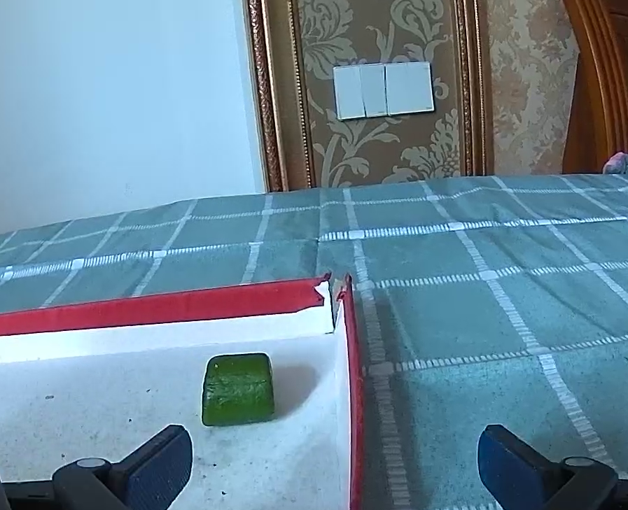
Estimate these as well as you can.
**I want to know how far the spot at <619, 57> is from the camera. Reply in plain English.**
The estimated depth of the spot at <619, 57> from the camera is 866 mm.

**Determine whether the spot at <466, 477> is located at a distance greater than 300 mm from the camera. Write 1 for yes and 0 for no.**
0

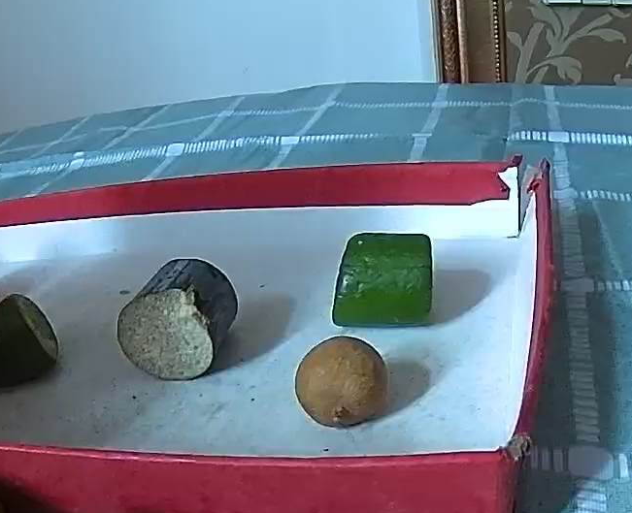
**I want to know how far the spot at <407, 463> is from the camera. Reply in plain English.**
The estimated depth of the spot at <407, 463> from the camera is 147 mm.

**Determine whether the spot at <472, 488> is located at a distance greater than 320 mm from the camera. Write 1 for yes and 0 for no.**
0

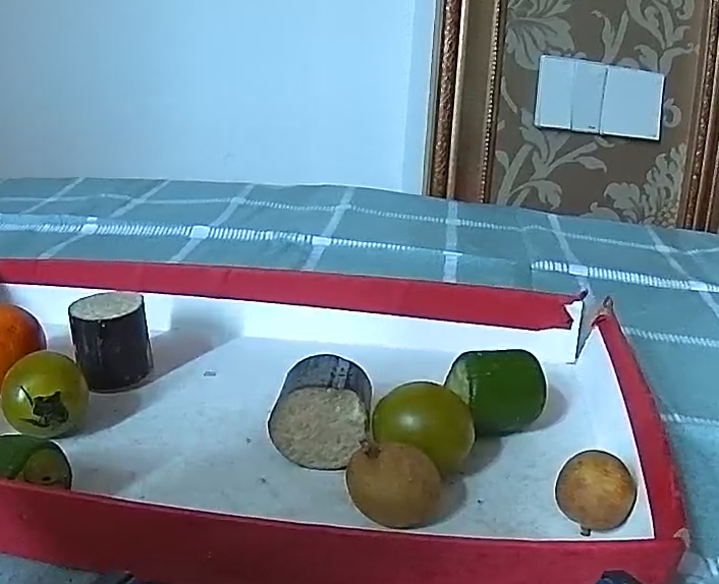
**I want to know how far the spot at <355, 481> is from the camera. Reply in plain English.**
The estimated depth of the spot at <355, 481> from the camera is 235 mm.

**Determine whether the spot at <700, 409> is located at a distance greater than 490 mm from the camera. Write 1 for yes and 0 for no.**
0

